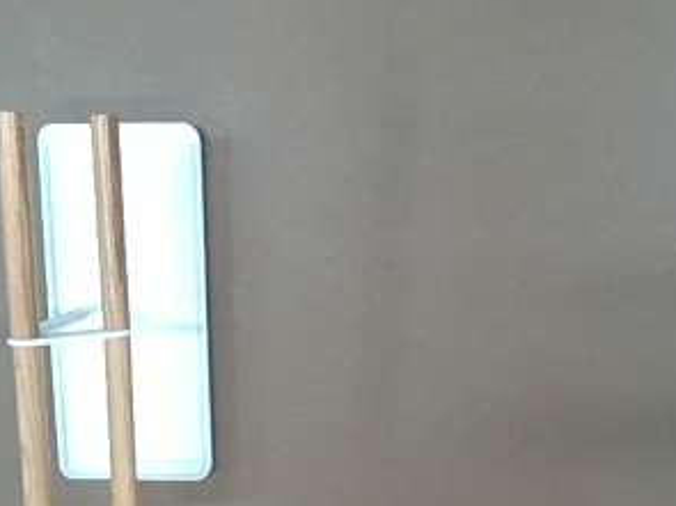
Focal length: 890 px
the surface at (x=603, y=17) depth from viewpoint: 575mm
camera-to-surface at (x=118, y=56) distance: 598mm
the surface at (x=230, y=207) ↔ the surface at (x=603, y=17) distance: 269mm
